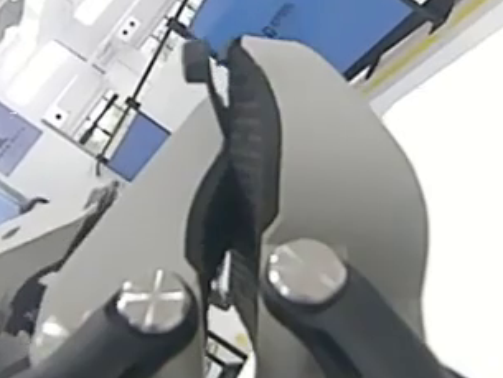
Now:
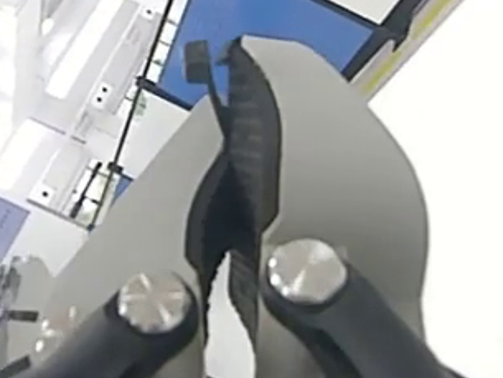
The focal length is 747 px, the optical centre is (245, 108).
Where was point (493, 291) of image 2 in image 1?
out of view
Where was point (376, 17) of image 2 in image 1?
out of view
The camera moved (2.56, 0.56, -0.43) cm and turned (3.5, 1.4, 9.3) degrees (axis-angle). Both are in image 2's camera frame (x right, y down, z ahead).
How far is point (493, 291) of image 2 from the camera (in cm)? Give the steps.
Match in image 1: out of view, so can't triangulate
Depth by eye: about 32.8 cm
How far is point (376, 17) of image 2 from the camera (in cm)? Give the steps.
Match in image 1: out of view, so can't triangulate
Depth by eye: about 335.1 cm
